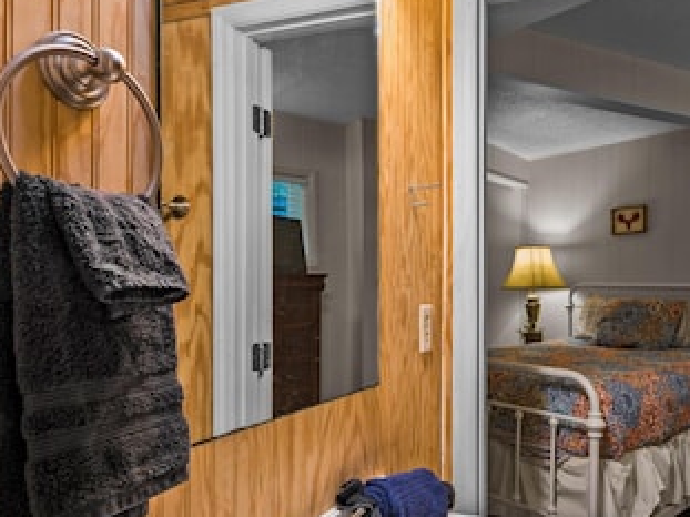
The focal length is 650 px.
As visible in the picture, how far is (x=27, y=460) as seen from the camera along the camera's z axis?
0.55 meters

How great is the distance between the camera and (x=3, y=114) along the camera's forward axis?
0.63 metres

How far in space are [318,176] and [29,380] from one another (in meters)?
0.61

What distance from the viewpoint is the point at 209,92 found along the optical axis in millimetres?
876

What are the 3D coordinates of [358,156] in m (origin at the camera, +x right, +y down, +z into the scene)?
(0.03, -0.18, 1.19)

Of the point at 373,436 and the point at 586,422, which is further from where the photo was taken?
the point at 586,422

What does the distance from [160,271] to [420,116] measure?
931mm

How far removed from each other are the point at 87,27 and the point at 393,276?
2.42ft

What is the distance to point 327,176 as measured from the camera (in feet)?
3.64

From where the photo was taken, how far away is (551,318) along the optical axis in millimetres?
3379

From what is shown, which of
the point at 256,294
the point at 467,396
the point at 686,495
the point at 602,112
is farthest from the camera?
the point at 602,112

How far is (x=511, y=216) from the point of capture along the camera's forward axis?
3194mm

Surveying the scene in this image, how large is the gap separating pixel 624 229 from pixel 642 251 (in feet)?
0.56

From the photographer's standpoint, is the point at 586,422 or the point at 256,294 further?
the point at 586,422

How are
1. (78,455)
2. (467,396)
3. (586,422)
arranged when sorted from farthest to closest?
(586,422), (467,396), (78,455)

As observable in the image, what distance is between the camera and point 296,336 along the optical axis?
1026 millimetres

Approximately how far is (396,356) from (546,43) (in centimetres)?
207

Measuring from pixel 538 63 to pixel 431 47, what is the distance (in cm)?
153

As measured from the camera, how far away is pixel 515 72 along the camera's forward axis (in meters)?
2.76

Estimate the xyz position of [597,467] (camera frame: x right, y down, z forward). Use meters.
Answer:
(0.86, 0.71, 2.05)

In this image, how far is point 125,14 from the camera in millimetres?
766

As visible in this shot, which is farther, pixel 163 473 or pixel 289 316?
pixel 289 316

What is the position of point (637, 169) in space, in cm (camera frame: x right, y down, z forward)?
(174, -53, 362)
